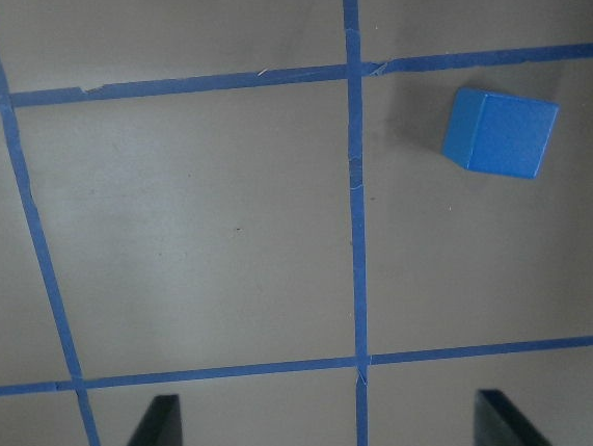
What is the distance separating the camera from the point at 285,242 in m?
0.38

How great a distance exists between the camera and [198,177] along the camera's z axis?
0.36 m

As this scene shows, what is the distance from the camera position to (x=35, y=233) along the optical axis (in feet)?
1.20

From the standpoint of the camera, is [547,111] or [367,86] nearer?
[547,111]

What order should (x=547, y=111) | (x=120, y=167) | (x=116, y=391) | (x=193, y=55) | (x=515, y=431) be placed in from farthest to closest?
(x=116, y=391) → (x=120, y=167) → (x=193, y=55) → (x=547, y=111) → (x=515, y=431)

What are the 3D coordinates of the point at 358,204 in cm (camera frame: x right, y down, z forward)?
(4.8, -1.4, 36.8)

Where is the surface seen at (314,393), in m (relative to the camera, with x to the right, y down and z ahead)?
(0.016, 0.151, 0.426)

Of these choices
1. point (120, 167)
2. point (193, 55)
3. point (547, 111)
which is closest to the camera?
point (547, 111)

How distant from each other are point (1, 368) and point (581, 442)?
1.749 ft

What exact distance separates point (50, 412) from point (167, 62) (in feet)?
1.05

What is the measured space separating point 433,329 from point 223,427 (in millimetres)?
208

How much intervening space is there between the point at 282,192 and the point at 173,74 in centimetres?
11.4

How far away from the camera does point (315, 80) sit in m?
0.34

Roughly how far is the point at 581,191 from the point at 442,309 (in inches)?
5.52

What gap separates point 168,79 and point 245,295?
17.5 centimetres

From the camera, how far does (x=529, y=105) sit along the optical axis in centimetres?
29.9

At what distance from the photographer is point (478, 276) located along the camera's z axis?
1.288 feet

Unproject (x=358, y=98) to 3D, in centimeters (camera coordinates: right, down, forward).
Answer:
(4.4, -8.9, 34.2)

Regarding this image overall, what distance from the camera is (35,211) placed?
0.36 m

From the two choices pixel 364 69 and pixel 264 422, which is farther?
pixel 264 422

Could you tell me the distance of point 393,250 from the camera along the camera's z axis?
38.2 cm

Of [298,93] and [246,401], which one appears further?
[246,401]

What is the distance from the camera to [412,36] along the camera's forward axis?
0.33m
